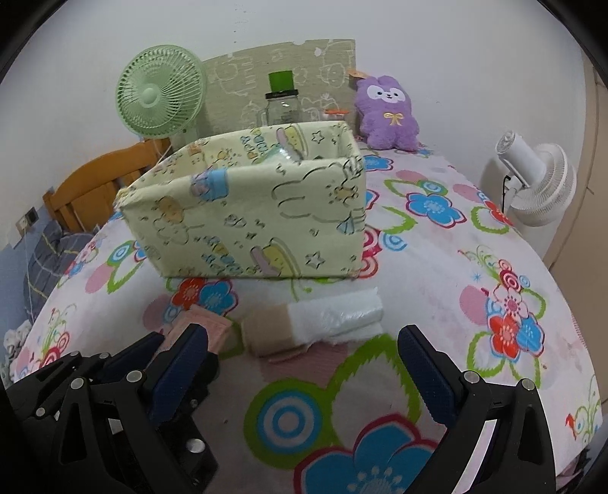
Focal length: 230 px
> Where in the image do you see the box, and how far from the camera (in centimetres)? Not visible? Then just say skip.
(247,213), 14.8 centimetres
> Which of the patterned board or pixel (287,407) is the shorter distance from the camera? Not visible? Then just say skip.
pixel (287,407)
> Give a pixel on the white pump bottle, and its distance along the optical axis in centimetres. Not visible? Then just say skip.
skip
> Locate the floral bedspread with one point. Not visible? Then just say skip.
(437,266)
